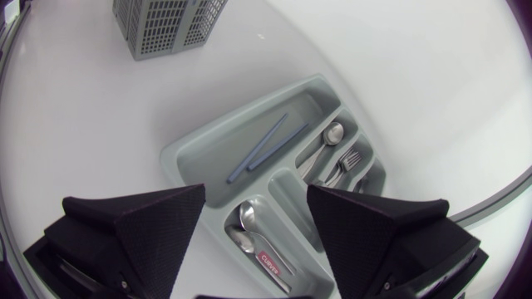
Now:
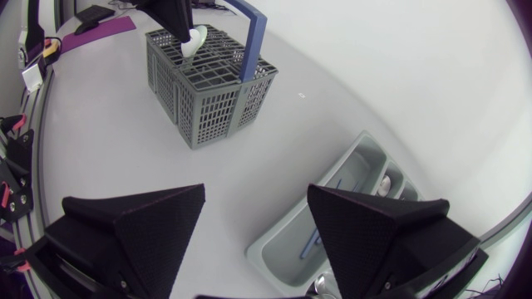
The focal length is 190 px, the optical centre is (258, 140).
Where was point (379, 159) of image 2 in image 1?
[331, 104]
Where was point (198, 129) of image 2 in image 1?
[142, 36]
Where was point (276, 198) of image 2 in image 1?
[209, 113]
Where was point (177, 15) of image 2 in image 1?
out of view
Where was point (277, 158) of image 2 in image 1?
[219, 79]
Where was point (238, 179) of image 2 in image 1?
[173, 90]
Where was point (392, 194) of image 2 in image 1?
[343, 143]
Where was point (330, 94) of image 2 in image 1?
[292, 43]
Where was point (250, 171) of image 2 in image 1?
[187, 85]
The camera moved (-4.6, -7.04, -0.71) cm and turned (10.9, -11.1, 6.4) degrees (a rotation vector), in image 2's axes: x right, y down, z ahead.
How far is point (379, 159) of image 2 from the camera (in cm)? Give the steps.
Match in image 1: (331, 104)
Lens distortion: too large to triangulate
Depth ≈ 36.0 cm
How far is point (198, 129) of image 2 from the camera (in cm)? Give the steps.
Match in image 1: (142, 36)
Lens distortion: too large to triangulate
Depth ≈ 25.4 cm
